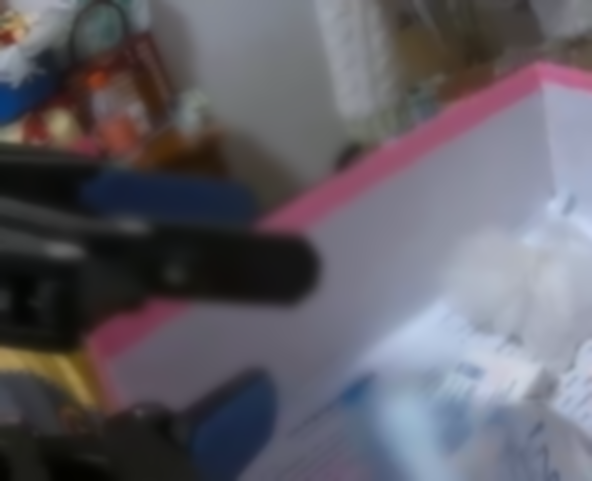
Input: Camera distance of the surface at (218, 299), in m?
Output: About 0.15 meters
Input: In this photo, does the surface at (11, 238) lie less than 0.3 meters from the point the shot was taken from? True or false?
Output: True
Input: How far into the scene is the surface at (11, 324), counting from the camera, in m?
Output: About 0.12 meters
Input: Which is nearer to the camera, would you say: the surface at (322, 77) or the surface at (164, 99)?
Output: The surface at (164, 99)
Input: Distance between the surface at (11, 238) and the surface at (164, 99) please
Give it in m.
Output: About 1.19 meters
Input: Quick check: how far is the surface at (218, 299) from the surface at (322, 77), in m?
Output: About 1.51 meters
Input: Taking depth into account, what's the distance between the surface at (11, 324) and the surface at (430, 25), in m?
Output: About 1.47 meters
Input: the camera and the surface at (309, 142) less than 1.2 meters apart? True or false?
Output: False
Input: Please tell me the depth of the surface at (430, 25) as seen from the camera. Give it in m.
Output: About 1.45 meters
